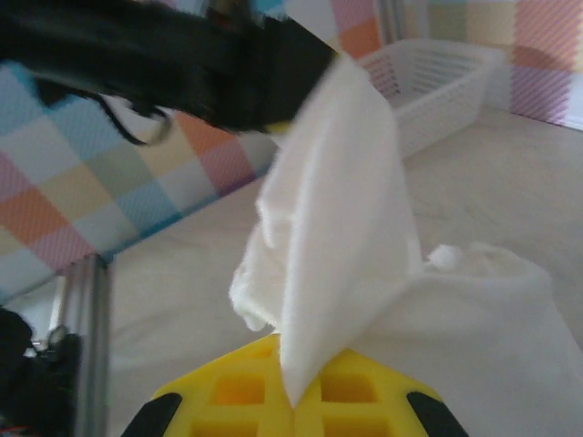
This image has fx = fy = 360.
> Estimate the camera's range to the wall @ (465, 20). Measure in centimetres. Just the number.
56.8
> Range to the surface at (58, 336), in centimetres? Just the number.
51.2
> What is the distance between the camera and the t-shirt @ (346, 228), in centimetres? Just the number.
9.3
> Quick one: the surface at (203, 253) or the surface at (214, 86), which is farther out from the camera?
surface at (203, 253)
> Tell me the distance between the camera and the surface at (308, 95). Measure in centimetres. Just the number.
19.0
